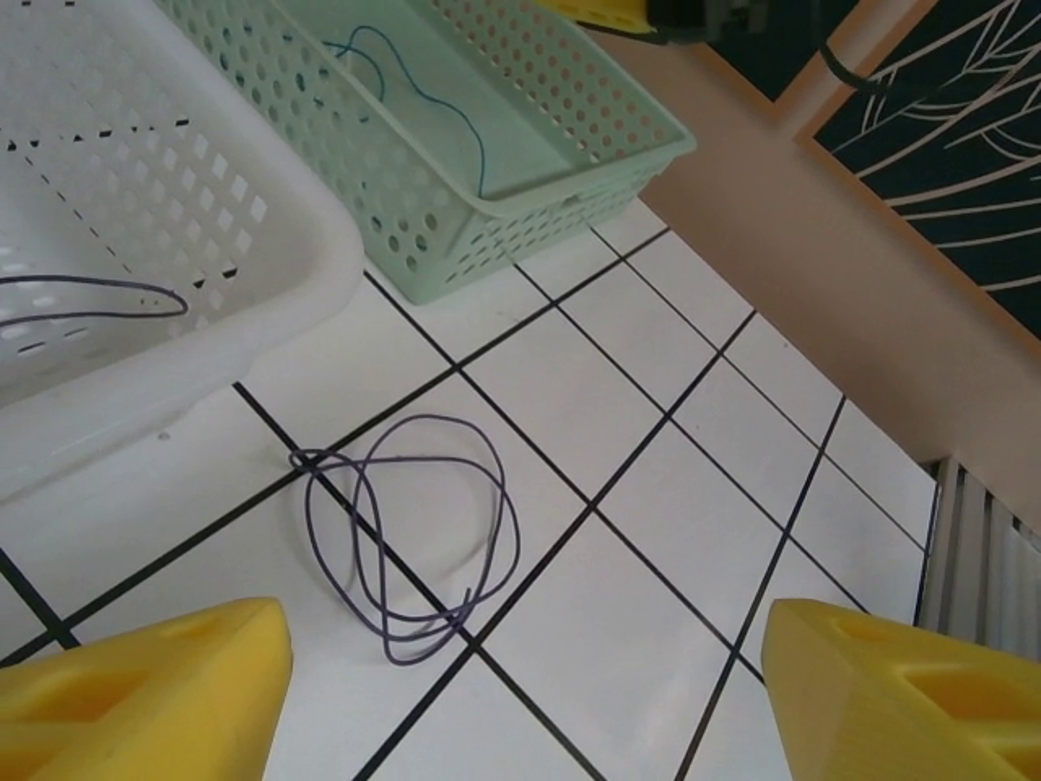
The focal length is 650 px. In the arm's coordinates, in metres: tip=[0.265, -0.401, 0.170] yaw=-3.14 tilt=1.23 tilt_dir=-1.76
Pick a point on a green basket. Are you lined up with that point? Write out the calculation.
Green basket: at (505, 244)
Where the gripper would land if it went straight down: below the image
Gap right in the image ≈ 0.048 m
Gap up in the image ≈ 0.263 m
Image right, in the arm's axes = (cos(yaw), sin(yaw)) = (cos(-3.14), sin(-3.14)) = (-1.000, -0.002)
Image up, in the arm's axes = (-sin(yaw), cos(yaw)) = (0.002, -1.000)
Move = gap right × image right + gap up × image up = 0.048 × (-1.000, -0.002) + 0.263 × (0.002, -1.000) = (-0.047, -0.263) m
New position = tip + move = (0.265, -0.401) + (-0.047, -0.263) = (0.218, -0.664) m
Distance to move = √((-0.047)² + (-0.263)²) = 0.267 m
Lined up (within 0.02 m)? 0.267 ≥ 0.02, so no
